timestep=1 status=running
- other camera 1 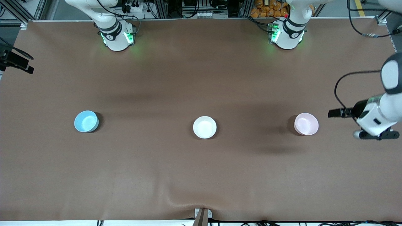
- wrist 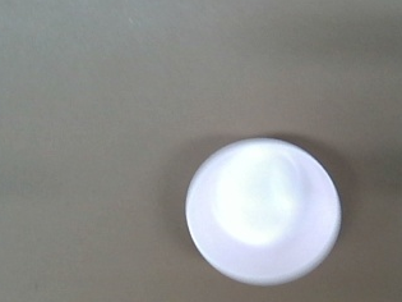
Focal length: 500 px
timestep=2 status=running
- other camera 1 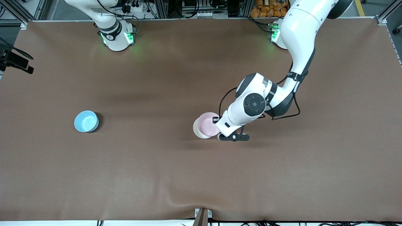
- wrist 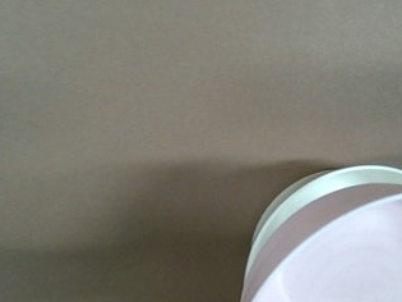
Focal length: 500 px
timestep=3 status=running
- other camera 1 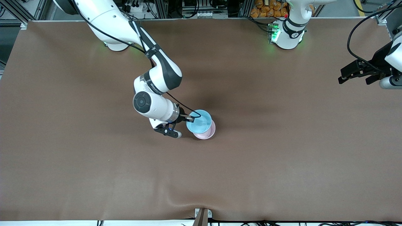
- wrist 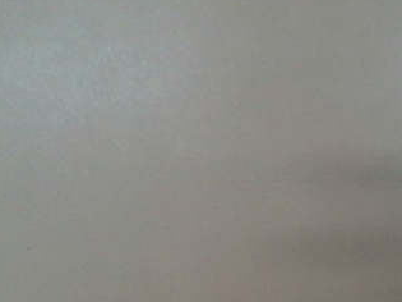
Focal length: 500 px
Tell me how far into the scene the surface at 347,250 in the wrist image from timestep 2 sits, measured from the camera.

The distance between the lens and the surface at 347,250 in the wrist image from timestep 2 is 0.183 m.

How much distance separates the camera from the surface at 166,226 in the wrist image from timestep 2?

The surface at 166,226 in the wrist image from timestep 2 has a depth from the camera of 0.266 m.

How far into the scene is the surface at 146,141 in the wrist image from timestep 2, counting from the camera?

Along the camera's viewing axis, the surface at 146,141 in the wrist image from timestep 2 is 0.260 m out.

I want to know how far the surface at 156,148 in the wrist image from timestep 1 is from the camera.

The image puts the surface at 156,148 in the wrist image from timestep 1 at a depth of 0.424 m.

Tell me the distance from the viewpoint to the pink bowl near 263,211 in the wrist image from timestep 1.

The distance between the camera and the pink bowl near 263,211 in the wrist image from timestep 1 comes out to 0.420 m.

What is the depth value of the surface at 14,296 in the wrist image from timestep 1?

From the lens, the surface at 14,296 in the wrist image from timestep 1 is about 0.475 m away.

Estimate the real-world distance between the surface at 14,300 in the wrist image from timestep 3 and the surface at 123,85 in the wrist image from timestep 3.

The distance separating the surface at 14,300 in the wrist image from timestep 3 and the surface at 123,85 in the wrist image from timestep 3 is roughly 0.296 m.

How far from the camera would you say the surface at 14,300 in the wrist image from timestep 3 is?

The distance between the lens and the surface at 14,300 in the wrist image from timestep 3 is 0.627 m.

